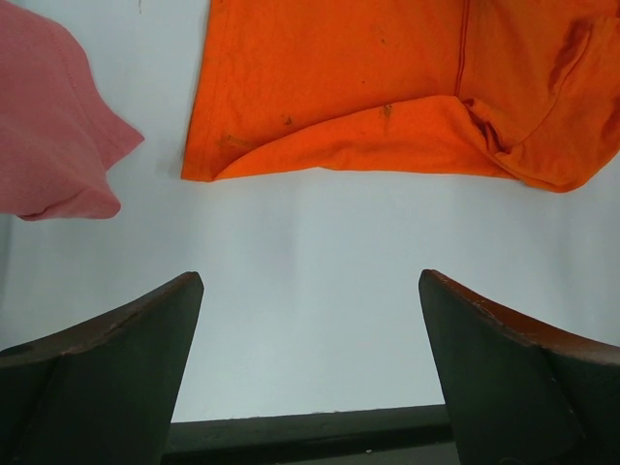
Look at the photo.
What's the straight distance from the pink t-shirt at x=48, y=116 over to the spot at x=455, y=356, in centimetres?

23.3

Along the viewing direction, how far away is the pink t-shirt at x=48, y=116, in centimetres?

20.6

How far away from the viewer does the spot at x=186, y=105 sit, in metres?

0.284

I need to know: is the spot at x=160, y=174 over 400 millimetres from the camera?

No.

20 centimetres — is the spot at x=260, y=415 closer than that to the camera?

No.

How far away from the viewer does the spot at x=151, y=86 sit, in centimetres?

27.6

